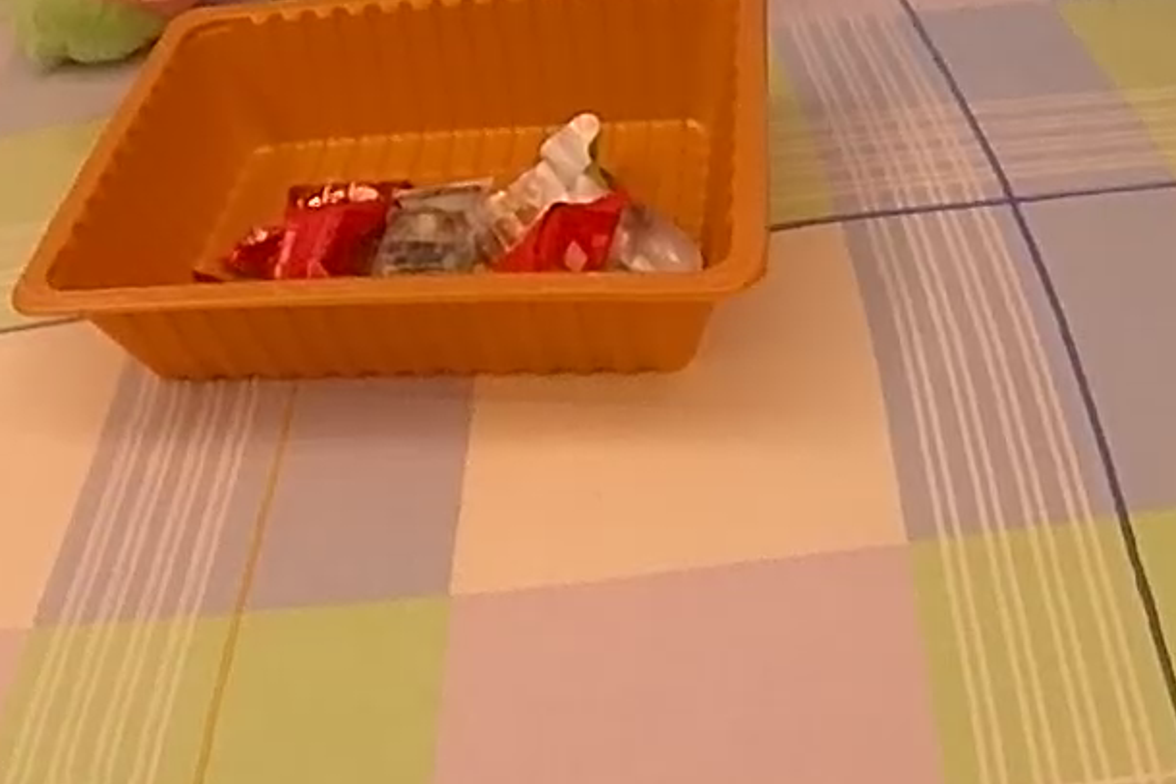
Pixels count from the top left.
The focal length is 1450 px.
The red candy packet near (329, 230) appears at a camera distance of 0.56 m.
